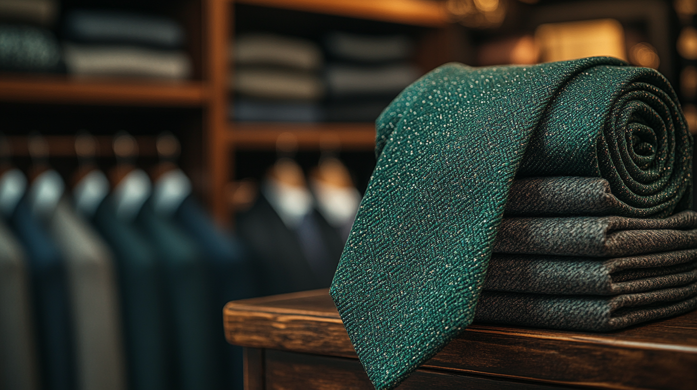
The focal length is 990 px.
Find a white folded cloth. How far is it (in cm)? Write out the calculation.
Position in the image: (126, 61)
Edge pixels: (63, 57), (190, 65)
Size in pixels = sqrt((190 - 63)^2 + (65 - 57)^2) = 127 px
Real size ≈ 32.0 cm
Depth = focal length * real size / size in pixels = 990 * 32.0 / 127 = 249.4 cm
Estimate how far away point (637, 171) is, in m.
1.380
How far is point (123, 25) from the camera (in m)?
2.504
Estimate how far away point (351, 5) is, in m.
2.822
